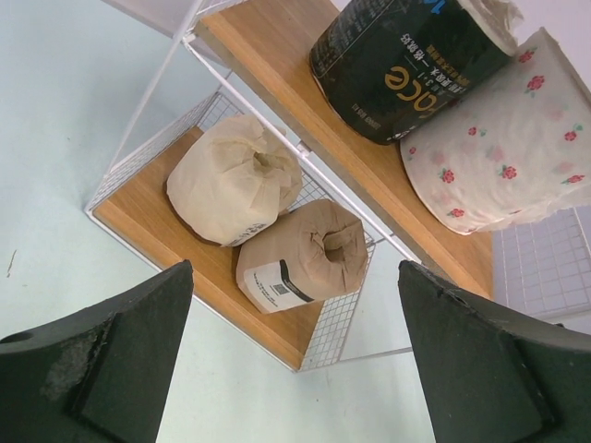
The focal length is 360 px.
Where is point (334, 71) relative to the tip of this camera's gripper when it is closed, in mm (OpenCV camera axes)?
(26, -119, 89)

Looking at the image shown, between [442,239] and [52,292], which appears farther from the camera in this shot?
[52,292]

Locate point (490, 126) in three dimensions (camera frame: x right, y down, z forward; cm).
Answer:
(12.4, -6.3, 23.1)

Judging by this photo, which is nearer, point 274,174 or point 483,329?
point 483,329

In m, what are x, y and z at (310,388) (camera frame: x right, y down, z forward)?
(0.015, 0.208, 0.456)

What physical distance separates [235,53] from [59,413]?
0.653 feet

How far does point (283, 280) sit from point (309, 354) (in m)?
0.168

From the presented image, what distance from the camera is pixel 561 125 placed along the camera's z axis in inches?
8.06

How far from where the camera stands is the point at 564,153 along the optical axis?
21.0cm

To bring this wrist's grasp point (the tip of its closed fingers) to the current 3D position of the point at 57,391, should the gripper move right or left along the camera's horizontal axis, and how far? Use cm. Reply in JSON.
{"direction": "left", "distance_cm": 4.3}

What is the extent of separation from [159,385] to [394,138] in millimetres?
226

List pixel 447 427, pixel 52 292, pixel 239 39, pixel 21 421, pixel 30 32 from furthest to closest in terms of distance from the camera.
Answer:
pixel 30 32 > pixel 52 292 > pixel 239 39 > pixel 447 427 > pixel 21 421

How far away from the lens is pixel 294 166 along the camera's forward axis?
0.383m

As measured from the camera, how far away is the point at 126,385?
0.305 ft

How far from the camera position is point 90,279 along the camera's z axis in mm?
350

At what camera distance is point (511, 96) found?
0.728 feet

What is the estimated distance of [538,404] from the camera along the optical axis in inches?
2.48

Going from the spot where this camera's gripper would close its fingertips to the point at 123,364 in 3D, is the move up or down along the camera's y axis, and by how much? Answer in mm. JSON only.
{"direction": "down", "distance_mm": 18}

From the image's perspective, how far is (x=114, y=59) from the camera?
0.469 m

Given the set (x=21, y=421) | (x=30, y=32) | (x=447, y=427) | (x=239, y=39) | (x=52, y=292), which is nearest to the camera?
(x=21, y=421)

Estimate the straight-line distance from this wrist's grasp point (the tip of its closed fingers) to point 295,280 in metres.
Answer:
0.206

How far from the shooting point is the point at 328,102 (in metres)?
0.248

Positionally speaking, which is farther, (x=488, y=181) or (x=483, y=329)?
(x=488, y=181)

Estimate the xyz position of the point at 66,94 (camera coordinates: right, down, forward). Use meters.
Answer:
(-0.266, -0.148, 0.408)

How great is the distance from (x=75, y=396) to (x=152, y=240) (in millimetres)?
332

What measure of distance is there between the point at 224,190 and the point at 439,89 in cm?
19.4

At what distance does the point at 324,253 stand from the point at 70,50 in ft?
1.290
